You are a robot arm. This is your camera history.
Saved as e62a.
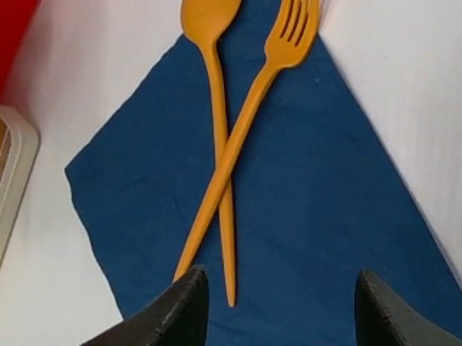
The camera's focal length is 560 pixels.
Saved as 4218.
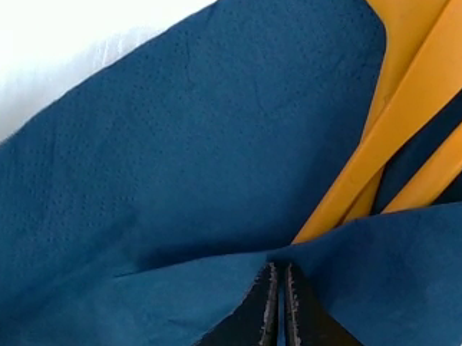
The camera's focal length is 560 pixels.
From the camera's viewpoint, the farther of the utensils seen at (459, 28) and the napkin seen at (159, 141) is the napkin.
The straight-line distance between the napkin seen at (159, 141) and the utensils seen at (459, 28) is 8.7cm.
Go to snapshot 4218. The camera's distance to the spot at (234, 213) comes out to 16.2cm.
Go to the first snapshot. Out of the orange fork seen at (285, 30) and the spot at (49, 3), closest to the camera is the orange fork seen at (285, 30).
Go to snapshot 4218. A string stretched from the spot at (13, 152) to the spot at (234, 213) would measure 7.0cm.
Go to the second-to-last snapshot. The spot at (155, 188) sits 32.5cm from the camera.
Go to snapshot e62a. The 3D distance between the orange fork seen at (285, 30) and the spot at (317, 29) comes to 1.5cm.
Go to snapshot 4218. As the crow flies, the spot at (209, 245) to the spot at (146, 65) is 5.5cm.
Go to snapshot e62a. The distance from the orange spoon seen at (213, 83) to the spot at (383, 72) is 8.8cm.
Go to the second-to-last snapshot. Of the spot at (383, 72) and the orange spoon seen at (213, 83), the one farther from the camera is the orange spoon seen at (213, 83).
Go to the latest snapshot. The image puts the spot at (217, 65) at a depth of 15.1cm.
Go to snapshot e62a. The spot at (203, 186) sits 30.0cm from the camera.
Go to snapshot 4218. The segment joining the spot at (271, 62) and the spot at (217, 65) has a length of 1.5cm.
